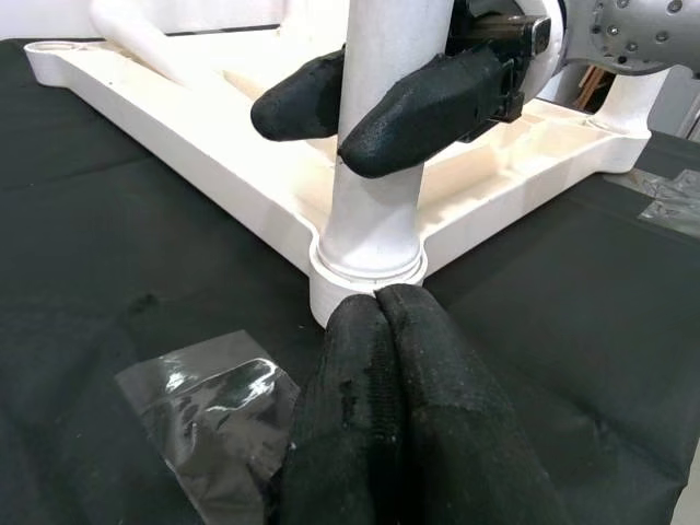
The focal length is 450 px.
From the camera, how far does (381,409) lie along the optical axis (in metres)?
0.062

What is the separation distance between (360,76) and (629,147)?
0.379 metres

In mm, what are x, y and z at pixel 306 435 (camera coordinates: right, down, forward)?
(-7, 24, 61)

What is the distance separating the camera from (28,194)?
0.982 ft

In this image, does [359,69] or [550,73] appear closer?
[359,69]

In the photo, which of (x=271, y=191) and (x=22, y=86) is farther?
(x=22, y=86)

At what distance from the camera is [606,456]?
0.180 metres

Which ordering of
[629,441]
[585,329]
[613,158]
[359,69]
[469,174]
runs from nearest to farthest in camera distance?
[359,69] < [629,441] < [585,329] < [469,174] < [613,158]

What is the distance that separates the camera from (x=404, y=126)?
0.140 metres

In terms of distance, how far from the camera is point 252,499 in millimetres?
152

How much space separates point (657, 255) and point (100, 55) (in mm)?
549

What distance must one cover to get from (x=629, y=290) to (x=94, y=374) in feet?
0.991

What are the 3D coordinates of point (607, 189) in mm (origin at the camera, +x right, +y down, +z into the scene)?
(237, -65, 413)

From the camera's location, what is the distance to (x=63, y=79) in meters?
0.457

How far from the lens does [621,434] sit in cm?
19.0

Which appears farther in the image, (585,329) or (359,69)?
(585,329)

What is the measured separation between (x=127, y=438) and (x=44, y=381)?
4.9 cm

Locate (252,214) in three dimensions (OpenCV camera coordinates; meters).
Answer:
(-0.061, -0.026, 0.265)

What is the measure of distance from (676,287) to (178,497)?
31.2cm

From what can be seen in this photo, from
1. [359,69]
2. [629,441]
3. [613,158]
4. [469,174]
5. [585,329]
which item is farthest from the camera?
[613,158]

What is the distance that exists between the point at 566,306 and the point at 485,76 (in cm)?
16.0

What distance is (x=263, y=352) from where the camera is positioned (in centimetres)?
20.6

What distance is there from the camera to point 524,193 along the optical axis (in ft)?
1.013
